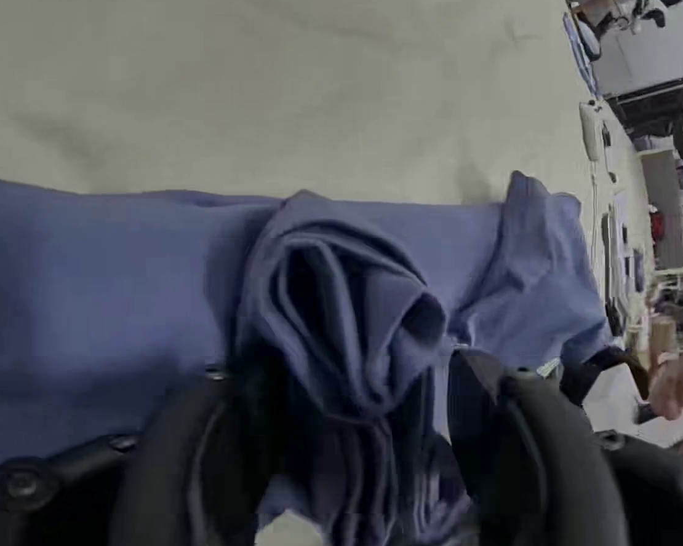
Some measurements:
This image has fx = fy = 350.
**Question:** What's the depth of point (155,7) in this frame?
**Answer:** 3.8 inches from the camera.

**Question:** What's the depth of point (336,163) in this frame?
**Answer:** 6.0 inches from the camera.

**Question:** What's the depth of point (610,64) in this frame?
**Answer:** 114.5 inches from the camera.

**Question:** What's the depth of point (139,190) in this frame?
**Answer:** 4.0 inches from the camera.

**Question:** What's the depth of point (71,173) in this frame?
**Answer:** 3.5 inches from the camera.

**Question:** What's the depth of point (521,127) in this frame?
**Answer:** 11.4 inches from the camera.

